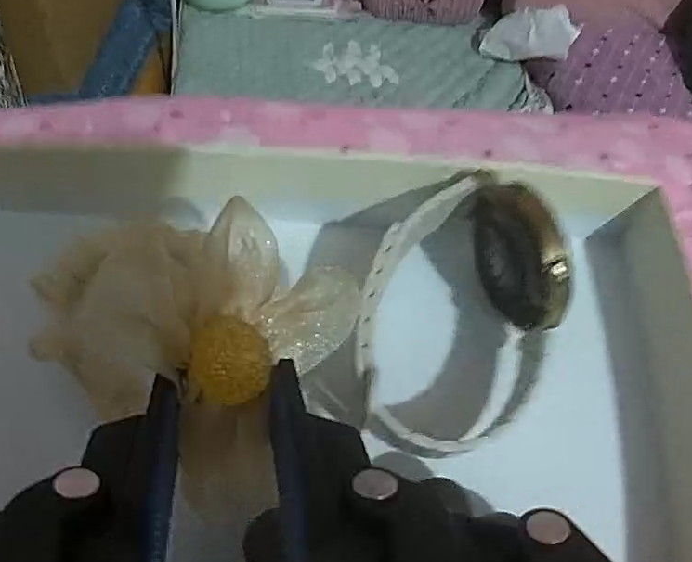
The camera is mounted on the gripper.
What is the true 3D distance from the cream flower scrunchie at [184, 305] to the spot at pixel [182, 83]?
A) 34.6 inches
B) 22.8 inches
B
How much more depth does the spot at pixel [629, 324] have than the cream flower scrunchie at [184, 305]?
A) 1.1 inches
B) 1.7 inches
B
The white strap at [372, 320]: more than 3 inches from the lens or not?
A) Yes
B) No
A
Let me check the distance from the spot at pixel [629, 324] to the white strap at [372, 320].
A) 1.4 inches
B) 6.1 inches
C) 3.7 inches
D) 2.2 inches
C
